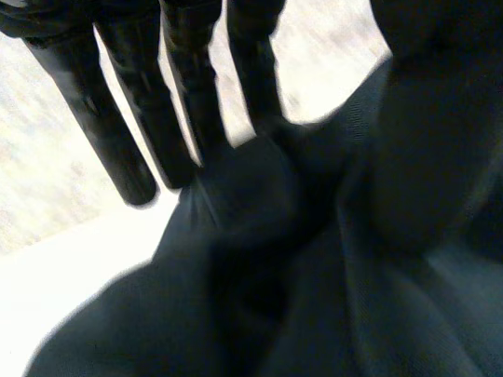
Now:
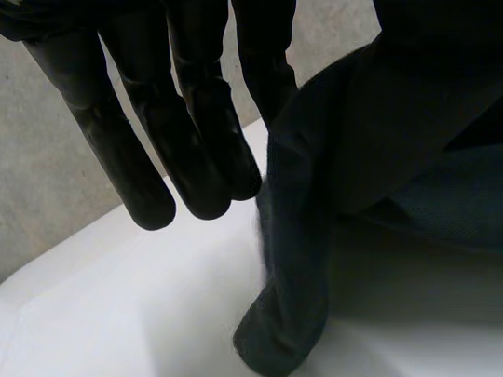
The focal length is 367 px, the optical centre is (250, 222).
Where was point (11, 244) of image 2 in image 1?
out of view
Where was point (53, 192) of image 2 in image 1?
out of view
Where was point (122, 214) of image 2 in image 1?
[18, 264]
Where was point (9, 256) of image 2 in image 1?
out of view
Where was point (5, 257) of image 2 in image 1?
out of view
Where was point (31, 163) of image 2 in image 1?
out of view
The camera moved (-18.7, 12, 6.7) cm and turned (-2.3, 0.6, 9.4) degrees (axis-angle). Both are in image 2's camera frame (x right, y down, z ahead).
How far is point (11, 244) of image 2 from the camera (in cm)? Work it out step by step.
Match in image 1: out of view, so can't triangulate
Estimated depth ≈ 53.9 cm
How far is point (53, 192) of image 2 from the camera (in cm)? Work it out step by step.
Match in image 1: out of view, so can't triangulate
Estimated depth ≈ 53.9 cm
